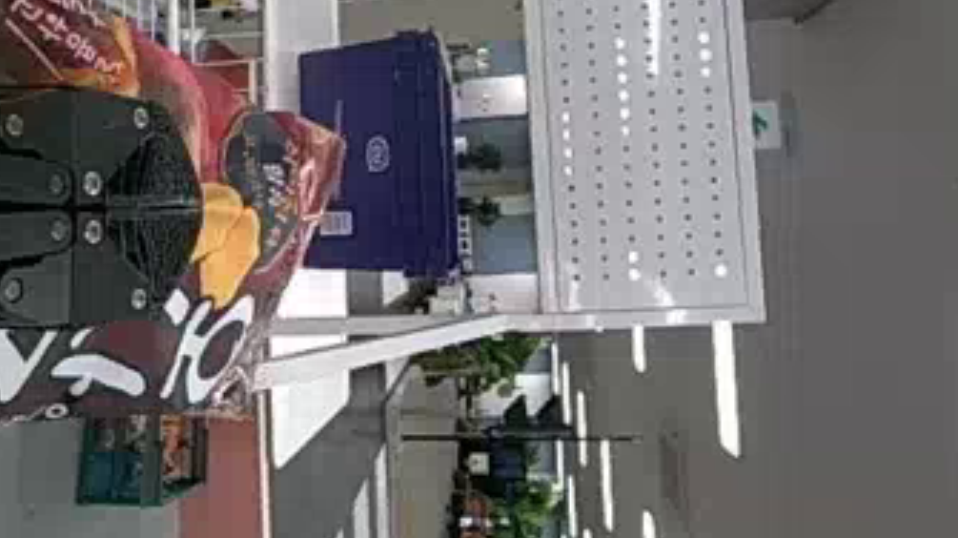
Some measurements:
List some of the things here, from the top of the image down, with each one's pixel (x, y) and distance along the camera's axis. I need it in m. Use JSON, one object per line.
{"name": "dark blue storage box", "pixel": [390, 101], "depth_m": 1.371}
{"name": "green exit sign", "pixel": [767, 121], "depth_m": 3.005}
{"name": "green potted plant", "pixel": [487, 362], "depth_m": 8.920}

